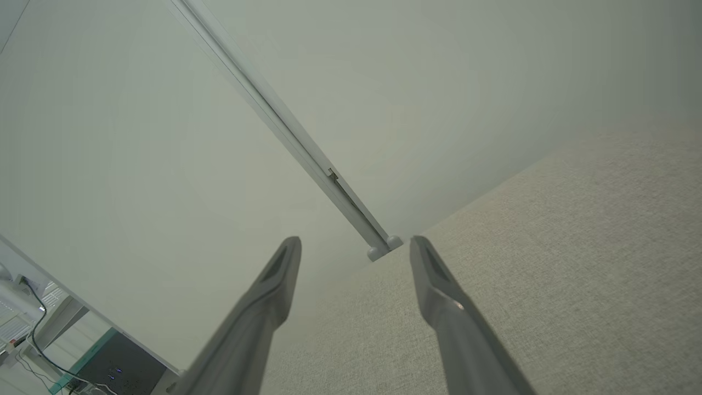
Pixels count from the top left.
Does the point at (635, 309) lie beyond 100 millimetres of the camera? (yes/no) Yes
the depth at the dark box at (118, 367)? 1800 millimetres, roughly.
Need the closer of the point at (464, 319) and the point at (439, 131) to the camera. The point at (464, 319) is nearer the lens.
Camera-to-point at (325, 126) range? Roughly 676 millimetres from the viewpoint.
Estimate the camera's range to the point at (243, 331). 67 millimetres from the camera.
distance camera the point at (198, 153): 724 millimetres.
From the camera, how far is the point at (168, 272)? 894 millimetres.
